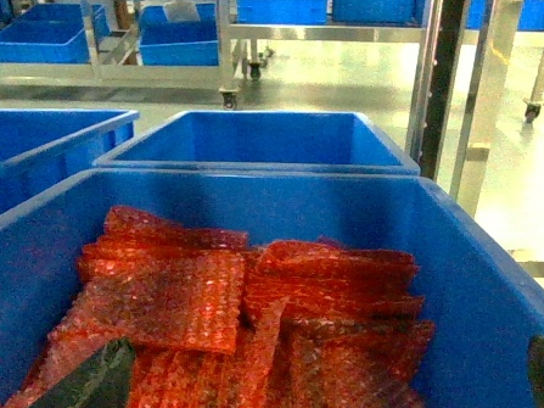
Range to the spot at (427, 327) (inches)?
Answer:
14.7 inches
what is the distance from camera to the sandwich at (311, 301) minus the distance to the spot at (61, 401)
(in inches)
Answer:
not in the image
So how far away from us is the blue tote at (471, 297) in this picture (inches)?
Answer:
12.0 inches
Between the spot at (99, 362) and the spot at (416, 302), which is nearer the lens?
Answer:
the spot at (99, 362)
